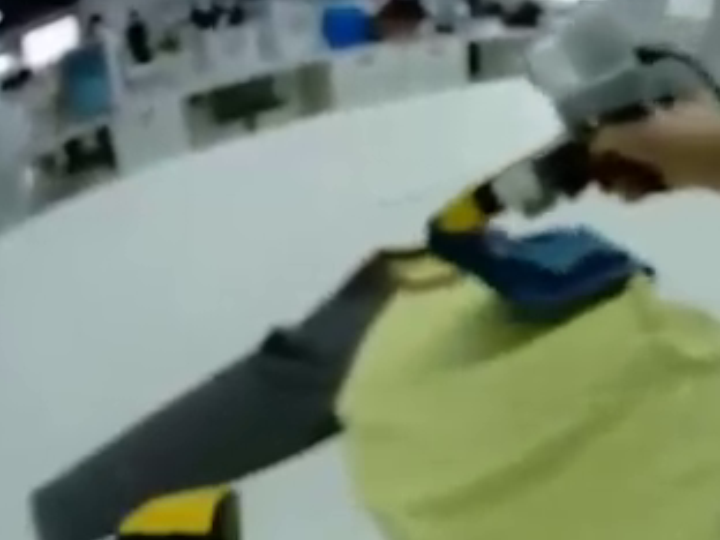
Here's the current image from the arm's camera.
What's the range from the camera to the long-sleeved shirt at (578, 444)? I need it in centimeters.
30.9 cm.

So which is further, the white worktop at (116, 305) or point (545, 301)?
The white worktop at (116, 305).

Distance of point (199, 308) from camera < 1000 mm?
Yes.

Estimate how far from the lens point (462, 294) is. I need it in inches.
19.2 in.

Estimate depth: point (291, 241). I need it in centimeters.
65.7 cm.

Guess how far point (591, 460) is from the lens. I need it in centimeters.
29.6 cm.

